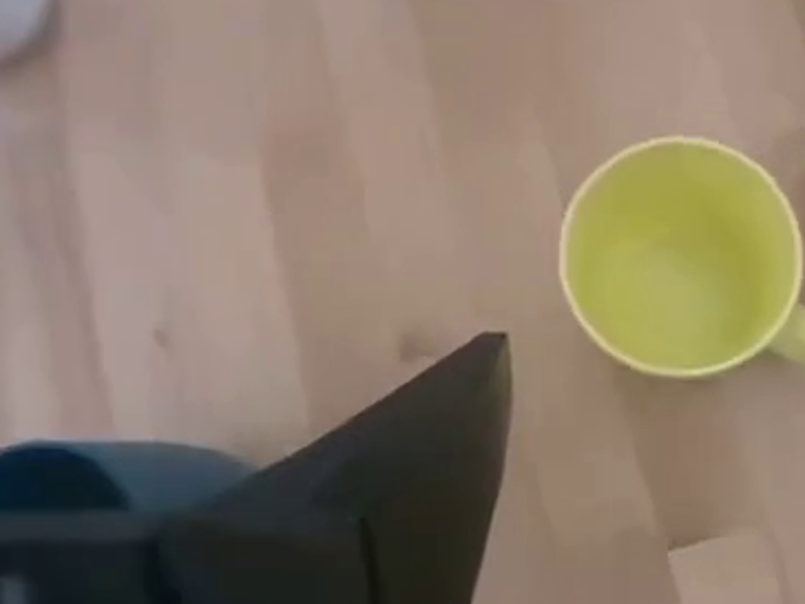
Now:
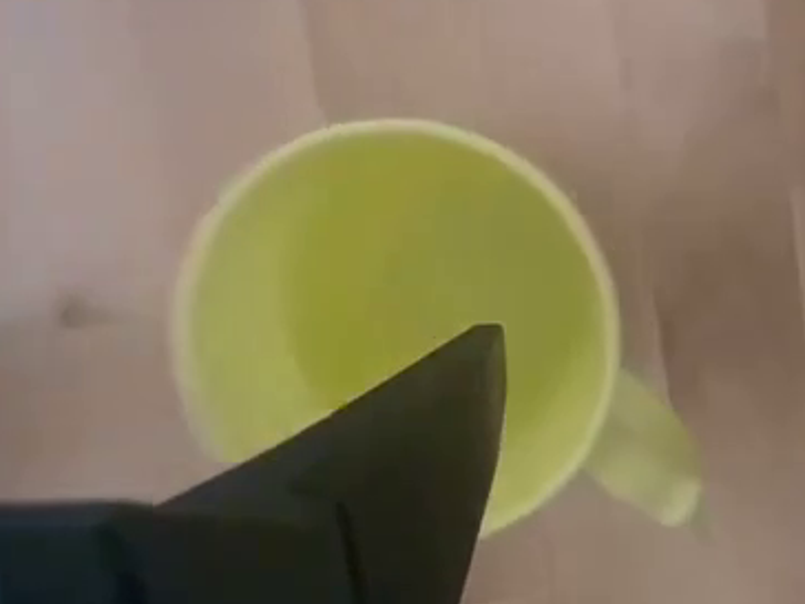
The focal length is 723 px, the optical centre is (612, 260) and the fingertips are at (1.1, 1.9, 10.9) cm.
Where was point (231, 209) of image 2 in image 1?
[571, 221]
